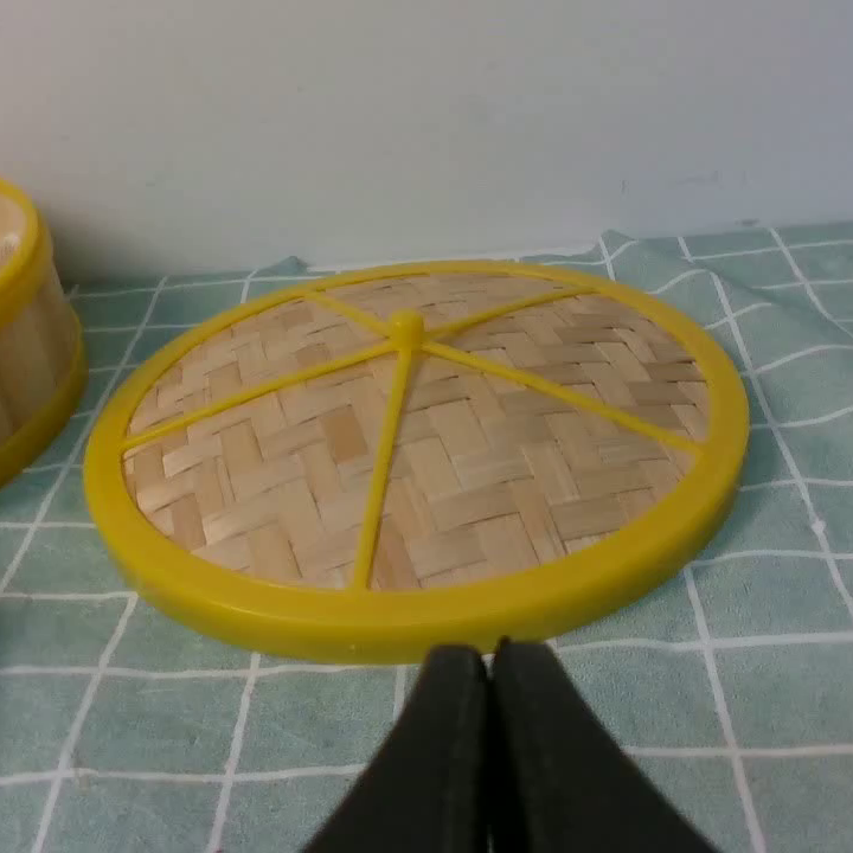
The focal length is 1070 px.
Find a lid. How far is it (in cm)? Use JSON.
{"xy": [411, 466], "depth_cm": 37.1}
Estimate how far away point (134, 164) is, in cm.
55.2
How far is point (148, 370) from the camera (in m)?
0.47
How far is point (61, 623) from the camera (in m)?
0.36
